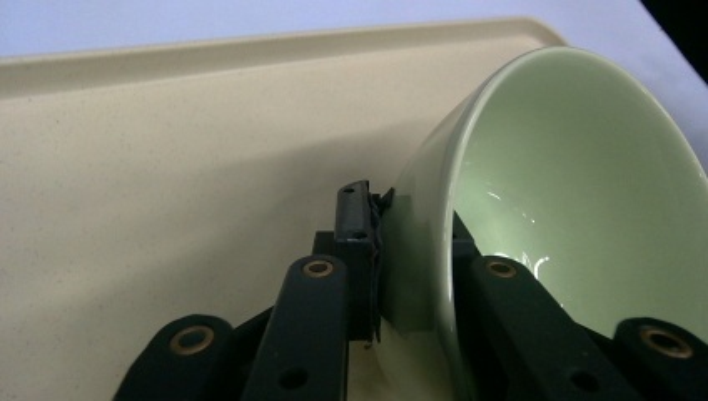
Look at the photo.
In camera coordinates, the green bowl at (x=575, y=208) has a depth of 170 mm.
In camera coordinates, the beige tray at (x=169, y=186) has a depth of 132 mm.
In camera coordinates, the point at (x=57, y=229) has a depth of 114 mm.
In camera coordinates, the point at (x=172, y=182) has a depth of 133 mm.
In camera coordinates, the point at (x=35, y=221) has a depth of 113 mm.
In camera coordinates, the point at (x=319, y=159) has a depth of 160 mm.
